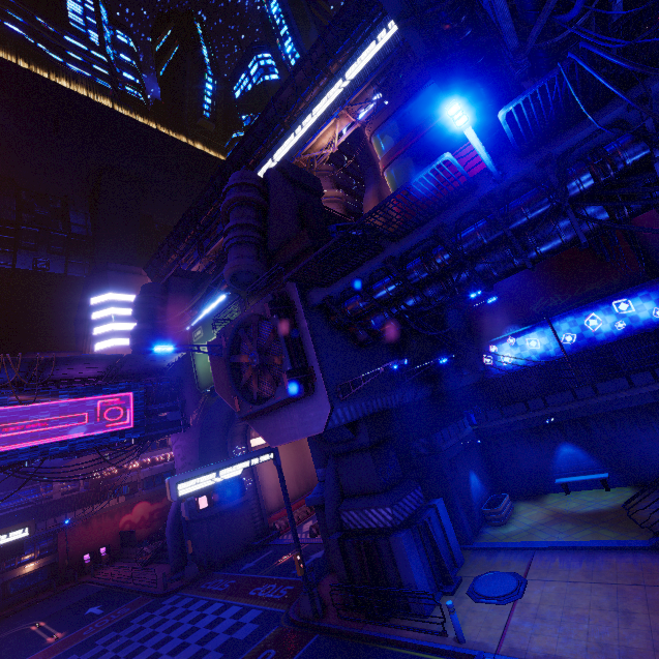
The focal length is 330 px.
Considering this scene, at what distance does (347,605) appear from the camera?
13.3 m

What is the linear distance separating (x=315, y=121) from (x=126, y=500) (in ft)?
173

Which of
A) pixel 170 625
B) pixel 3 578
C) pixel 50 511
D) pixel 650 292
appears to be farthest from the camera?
pixel 50 511

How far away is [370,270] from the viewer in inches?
475

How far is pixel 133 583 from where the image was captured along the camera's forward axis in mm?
26940

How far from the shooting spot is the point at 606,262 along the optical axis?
23189mm

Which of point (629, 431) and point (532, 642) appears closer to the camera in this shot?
point (532, 642)

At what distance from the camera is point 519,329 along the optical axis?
25831 millimetres

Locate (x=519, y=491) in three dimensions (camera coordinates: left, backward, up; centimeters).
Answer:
(-1155, -2007, -985)

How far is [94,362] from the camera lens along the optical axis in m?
22.2

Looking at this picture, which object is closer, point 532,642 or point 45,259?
point 532,642

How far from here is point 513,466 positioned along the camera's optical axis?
66.7 ft

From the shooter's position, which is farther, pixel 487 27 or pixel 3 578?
pixel 3 578

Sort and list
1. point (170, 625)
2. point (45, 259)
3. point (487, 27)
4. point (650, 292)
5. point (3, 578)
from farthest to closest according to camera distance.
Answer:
point (45, 259) > point (3, 578) > point (650, 292) > point (170, 625) > point (487, 27)

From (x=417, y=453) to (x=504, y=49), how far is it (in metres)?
17.4

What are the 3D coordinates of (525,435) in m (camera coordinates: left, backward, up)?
(-11.81, -19.97, -6.37)

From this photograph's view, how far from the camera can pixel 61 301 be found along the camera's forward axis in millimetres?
73166

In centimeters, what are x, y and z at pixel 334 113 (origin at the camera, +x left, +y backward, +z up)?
(-60, -3761, 2460)

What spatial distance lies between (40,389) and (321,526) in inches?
809

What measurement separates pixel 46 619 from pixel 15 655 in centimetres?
621

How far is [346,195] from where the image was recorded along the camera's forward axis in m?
47.4

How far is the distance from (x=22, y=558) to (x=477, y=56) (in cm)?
5455

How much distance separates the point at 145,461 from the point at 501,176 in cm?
5163
